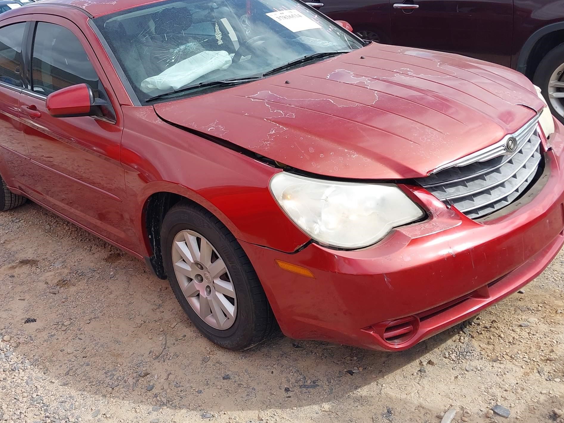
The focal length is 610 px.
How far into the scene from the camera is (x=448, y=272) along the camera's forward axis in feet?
7.54

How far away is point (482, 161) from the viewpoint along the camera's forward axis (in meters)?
2.51

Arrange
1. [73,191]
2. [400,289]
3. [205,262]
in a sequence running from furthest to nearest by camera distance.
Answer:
[73,191] > [205,262] > [400,289]

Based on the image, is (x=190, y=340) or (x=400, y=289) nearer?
(x=400, y=289)

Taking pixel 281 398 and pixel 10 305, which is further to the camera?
pixel 10 305

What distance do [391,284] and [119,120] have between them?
5.40 ft

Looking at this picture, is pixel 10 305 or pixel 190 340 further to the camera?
pixel 10 305

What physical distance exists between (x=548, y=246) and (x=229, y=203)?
1441 millimetres

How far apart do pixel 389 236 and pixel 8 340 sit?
2.26m

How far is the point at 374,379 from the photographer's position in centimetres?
269

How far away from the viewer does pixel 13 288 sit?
3.92 metres

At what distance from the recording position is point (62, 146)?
11.7 ft

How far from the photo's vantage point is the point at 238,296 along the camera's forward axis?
2.67 m

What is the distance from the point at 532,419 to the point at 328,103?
60.1 inches

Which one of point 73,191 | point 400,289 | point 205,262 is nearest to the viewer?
point 400,289

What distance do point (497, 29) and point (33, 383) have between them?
434 centimetres

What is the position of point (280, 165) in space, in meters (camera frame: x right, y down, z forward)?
(0.00, -0.18, 2.43)

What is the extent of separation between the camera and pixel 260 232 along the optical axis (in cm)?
243

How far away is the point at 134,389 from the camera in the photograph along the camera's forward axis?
9.27ft

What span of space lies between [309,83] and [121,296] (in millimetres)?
1702

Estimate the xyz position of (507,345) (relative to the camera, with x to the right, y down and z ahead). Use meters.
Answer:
(0.99, 0.59, 2.74)

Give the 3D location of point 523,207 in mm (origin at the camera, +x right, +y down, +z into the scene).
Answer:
(1001, -19, 2553)

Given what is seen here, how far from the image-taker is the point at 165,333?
3.22 meters
